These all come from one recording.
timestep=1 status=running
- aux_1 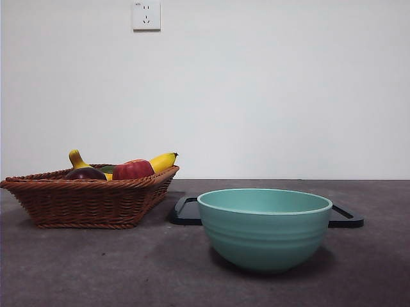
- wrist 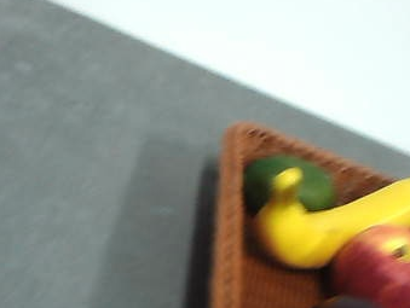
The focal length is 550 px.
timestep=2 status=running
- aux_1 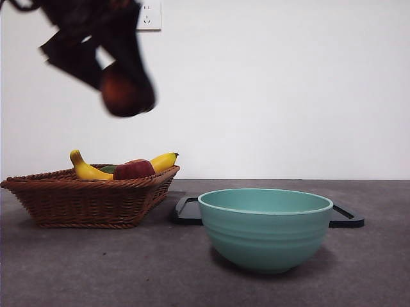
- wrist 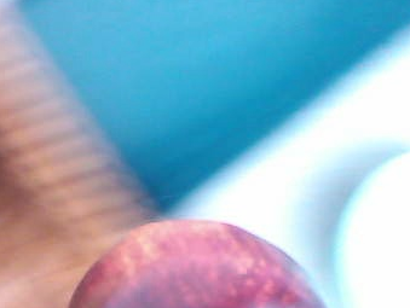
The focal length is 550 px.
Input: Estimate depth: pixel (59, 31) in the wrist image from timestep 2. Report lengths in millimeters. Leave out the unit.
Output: 324
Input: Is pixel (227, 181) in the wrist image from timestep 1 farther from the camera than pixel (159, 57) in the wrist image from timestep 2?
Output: yep
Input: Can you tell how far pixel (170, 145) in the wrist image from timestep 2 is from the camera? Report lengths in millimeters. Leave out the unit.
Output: 311
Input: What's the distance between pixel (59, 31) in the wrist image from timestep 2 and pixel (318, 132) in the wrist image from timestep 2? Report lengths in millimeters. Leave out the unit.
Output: 161
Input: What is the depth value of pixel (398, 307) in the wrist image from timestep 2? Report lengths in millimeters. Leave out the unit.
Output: 300
